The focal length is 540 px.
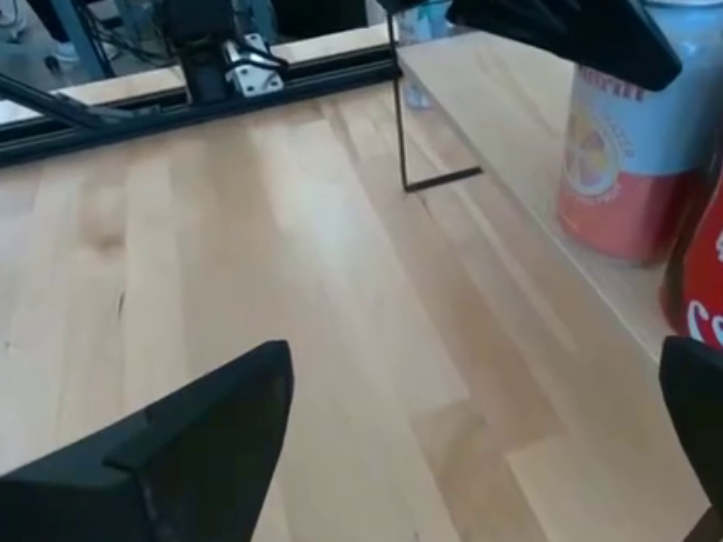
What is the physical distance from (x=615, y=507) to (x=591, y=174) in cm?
21.1

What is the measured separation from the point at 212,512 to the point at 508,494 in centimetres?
29.1

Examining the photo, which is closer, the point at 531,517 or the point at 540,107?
the point at 531,517

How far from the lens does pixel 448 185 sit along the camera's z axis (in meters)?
0.554

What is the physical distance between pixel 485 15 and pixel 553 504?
27.4 cm

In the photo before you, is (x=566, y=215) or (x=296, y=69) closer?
(x=566, y=215)

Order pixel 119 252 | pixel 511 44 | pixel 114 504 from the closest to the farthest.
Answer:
pixel 114 504 → pixel 511 44 → pixel 119 252

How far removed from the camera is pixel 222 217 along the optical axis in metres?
0.559

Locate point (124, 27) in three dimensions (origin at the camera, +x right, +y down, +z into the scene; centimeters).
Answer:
(-115.0, -119.4, 278.6)

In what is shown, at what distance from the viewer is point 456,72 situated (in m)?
0.414

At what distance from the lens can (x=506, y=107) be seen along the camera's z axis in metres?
0.368

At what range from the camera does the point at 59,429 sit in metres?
0.405

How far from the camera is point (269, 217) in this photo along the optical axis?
55.0 centimetres

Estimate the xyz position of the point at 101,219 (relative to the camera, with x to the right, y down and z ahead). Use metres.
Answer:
(-0.263, -0.053, 0.583)

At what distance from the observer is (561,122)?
13.71 inches

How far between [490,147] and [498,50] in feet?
0.467

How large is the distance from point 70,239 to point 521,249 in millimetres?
436

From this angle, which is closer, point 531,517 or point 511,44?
point 531,517

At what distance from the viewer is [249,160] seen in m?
0.631

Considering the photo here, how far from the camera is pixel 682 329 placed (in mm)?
207

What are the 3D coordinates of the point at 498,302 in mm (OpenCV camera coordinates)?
(112, 26, 433)

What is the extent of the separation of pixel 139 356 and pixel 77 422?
2.45 inches

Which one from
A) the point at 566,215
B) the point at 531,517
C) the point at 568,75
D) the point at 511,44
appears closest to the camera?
the point at 566,215
